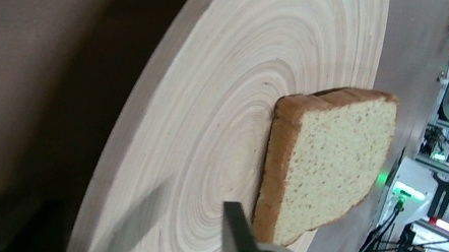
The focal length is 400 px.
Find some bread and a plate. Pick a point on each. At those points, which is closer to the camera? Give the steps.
Bread: at (331, 161), depth ≈ 28.1 cm
Plate: at (264, 55), depth ≈ 21.1 cm
Comparison: 21.1 < 28.1
Closer to the camera: plate
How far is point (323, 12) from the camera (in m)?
0.24
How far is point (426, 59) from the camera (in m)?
0.92
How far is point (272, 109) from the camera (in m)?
0.25
